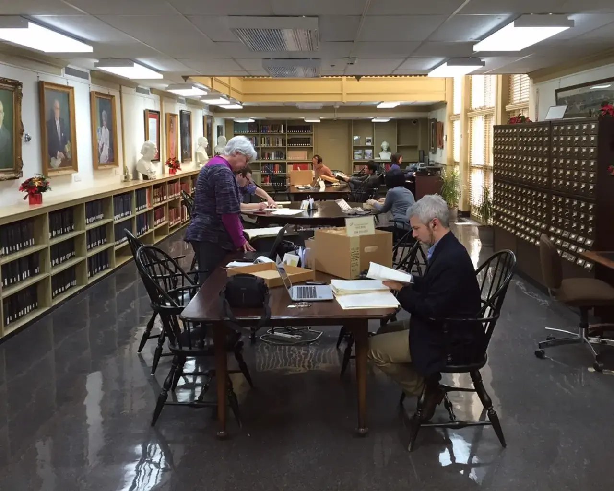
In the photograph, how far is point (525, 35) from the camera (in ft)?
16.3

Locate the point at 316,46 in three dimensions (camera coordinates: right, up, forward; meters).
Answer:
(0.09, 1.81, 5.41)

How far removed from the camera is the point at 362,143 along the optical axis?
55.8ft

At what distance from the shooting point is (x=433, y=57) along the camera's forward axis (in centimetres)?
670

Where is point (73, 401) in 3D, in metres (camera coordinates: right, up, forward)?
(-1.41, -0.94, 3.61)

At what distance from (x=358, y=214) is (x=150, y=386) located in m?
3.27

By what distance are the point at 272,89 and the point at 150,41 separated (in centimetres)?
686

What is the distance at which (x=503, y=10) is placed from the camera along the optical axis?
4340 mm

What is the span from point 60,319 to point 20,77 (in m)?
2.39

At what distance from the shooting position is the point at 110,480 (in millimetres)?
2752

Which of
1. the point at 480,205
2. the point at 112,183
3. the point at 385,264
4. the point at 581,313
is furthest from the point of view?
the point at 480,205

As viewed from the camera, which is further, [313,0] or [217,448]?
[313,0]

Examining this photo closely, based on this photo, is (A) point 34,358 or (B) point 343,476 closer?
(B) point 343,476

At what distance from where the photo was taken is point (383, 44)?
5.80 m

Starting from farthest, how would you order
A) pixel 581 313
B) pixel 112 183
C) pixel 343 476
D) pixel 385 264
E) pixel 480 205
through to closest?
pixel 480 205 → pixel 112 183 → pixel 581 313 → pixel 385 264 → pixel 343 476

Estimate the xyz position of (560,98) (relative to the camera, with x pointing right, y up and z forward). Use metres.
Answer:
(2.99, 1.74, 7.02)

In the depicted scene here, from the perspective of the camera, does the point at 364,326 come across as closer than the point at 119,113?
Yes

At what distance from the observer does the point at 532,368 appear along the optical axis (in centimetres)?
411

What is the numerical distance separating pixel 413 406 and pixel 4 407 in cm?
241

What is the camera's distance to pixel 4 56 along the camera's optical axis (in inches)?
214

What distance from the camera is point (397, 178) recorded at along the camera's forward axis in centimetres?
684

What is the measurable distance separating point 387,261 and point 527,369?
1396 mm

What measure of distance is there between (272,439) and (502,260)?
1.69 m
